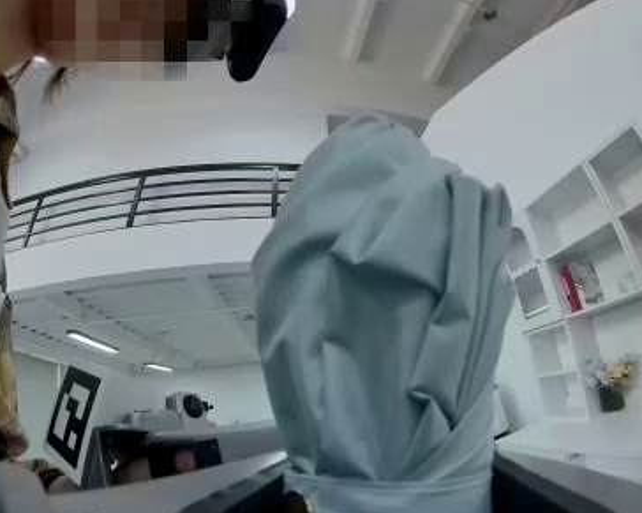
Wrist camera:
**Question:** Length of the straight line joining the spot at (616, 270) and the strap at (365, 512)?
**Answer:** Roughly 1526 millimeters.

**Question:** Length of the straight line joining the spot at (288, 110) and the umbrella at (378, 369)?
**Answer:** Roughly 4080 millimeters.

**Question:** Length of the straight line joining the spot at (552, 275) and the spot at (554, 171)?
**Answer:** Roughly 687 millimeters.

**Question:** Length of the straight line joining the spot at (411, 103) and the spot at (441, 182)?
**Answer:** Roughly 4685 millimeters.

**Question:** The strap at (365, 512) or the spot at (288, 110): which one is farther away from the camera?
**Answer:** My answer is the spot at (288, 110).

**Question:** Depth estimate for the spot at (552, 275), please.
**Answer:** The spot at (552, 275) sits about 962 millimeters away.

